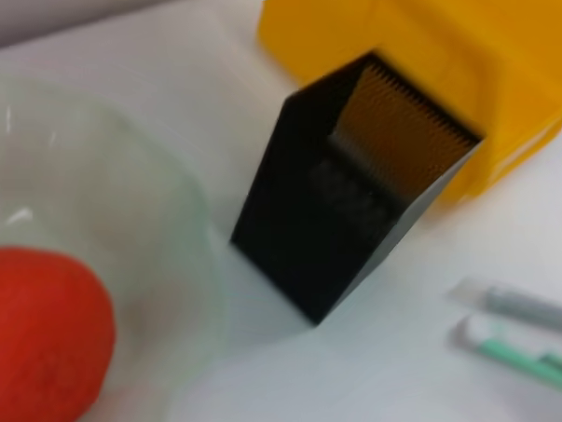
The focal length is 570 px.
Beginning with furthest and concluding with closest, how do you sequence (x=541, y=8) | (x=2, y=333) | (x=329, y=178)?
1. (x=541, y=8)
2. (x=329, y=178)
3. (x=2, y=333)

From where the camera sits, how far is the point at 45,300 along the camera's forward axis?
8.15 inches

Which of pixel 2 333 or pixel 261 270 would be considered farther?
pixel 261 270

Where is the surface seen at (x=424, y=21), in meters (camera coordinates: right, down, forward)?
(0.081, -0.107, 0.324)

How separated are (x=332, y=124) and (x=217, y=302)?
0.12m

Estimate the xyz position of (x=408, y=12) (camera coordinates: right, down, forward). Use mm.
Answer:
(73, -114, 330)

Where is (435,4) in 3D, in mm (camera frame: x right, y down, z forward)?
(84, -112, 312)

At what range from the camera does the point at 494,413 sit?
311mm

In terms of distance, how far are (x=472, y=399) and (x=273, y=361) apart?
11.2 centimetres

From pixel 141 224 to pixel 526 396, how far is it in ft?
0.76

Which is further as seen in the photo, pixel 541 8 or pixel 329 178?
pixel 541 8

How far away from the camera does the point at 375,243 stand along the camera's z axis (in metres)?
0.25

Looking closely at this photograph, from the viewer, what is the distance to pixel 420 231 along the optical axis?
38.1 cm

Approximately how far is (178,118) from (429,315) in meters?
0.20

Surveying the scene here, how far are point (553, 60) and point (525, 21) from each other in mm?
34

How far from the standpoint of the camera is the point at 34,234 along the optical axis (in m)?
0.29

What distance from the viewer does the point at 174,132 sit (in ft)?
1.20

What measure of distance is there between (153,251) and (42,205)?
0.07 meters

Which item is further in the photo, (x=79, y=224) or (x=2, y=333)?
(x=79, y=224)

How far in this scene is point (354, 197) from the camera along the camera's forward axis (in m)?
0.25

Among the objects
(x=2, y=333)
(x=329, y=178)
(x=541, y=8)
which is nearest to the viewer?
(x=2, y=333)

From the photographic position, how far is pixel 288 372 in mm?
290

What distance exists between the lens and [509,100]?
0.43 meters
